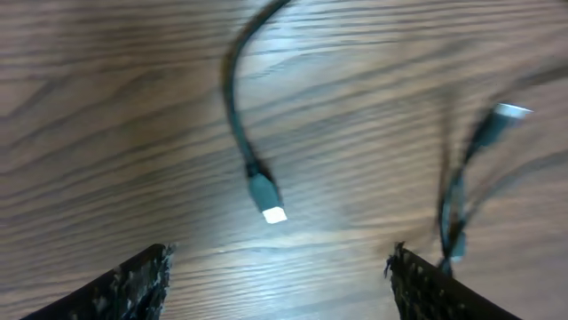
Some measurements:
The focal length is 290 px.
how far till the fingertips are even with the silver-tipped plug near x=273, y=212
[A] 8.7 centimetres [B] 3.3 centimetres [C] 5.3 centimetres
[A]
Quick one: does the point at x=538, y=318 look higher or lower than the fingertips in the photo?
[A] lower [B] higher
[A]
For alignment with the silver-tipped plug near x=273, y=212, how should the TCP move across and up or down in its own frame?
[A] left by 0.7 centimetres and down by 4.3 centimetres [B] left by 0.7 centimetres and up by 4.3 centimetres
[A]
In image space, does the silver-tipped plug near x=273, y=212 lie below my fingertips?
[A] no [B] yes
[A]
